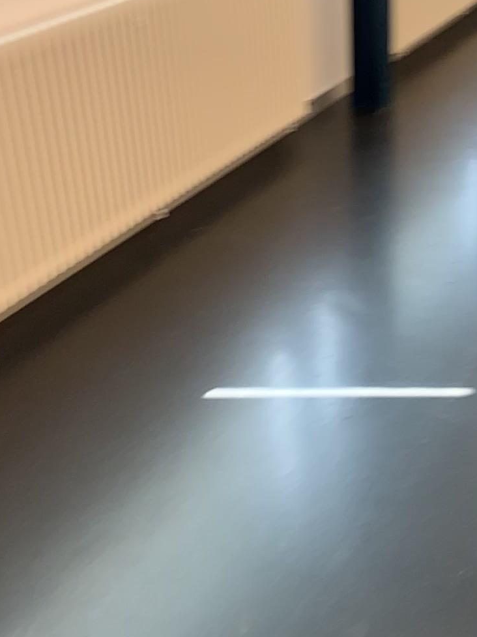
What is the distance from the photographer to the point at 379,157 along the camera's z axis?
4277 mm

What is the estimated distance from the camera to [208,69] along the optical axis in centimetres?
386

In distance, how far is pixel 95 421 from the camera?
8.94 feet

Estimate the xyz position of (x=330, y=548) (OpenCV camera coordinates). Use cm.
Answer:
(20, 49, 223)

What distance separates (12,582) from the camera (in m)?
2.22

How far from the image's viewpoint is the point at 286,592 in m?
2.13

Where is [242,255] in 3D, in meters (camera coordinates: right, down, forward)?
(0.01, -0.21, 3.53)

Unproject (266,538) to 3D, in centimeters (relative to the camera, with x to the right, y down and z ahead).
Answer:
(6, 47, 228)

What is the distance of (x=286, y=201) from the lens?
3.91 metres

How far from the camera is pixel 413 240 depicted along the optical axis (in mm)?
3538

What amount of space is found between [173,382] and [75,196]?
798 mm

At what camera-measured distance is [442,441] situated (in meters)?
2.53

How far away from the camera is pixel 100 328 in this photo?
3.17 meters
